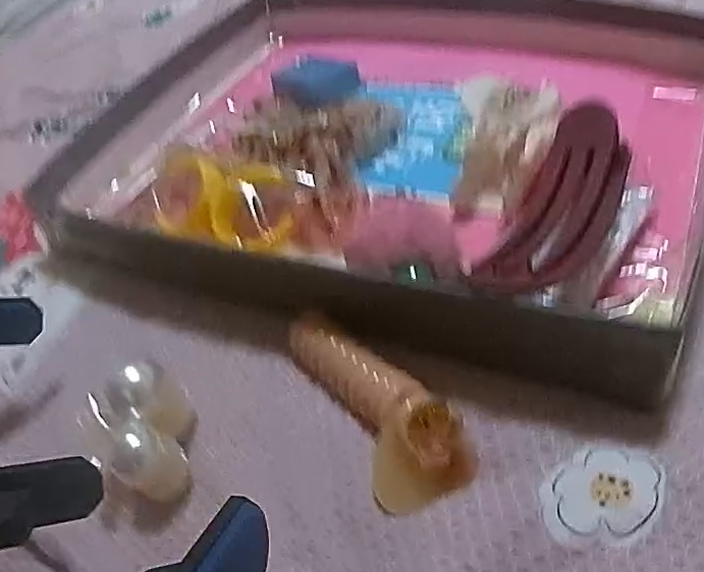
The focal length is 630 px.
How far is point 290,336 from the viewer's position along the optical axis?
214 millimetres

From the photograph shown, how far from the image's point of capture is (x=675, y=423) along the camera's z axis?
0.540ft

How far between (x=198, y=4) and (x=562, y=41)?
32.8cm

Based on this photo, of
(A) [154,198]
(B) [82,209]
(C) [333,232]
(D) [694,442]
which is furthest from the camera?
(B) [82,209]

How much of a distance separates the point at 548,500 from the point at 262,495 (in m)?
0.087

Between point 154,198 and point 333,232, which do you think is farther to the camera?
point 154,198

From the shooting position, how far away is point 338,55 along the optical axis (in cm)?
38.1

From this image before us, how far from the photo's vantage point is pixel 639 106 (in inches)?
11.09

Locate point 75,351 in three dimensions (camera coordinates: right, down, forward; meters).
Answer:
(-0.121, 0.025, 0.252)

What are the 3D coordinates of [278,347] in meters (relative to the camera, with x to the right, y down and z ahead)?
(-0.027, 0.021, 0.223)

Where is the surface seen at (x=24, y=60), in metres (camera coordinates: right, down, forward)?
(-0.347, -0.230, 0.550)

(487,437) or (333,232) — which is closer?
(487,437)

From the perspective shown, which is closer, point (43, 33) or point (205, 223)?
point (205, 223)

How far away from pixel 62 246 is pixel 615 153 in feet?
0.858

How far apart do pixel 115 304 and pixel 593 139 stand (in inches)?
8.20

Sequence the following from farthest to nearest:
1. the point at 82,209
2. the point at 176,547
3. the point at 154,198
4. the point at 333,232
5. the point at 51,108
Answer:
the point at 51,108
the point at 82,209
the point at 154,198
the point at 333,232
the point at 176,547

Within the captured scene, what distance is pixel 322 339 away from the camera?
20.6 cm

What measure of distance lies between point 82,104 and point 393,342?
1.150ft

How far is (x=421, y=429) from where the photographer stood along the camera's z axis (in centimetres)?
17.2

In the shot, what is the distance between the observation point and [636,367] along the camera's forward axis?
0.164m

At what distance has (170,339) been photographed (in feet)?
0.790

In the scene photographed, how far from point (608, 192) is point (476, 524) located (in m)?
0.124

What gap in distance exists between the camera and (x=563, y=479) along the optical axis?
163 mm
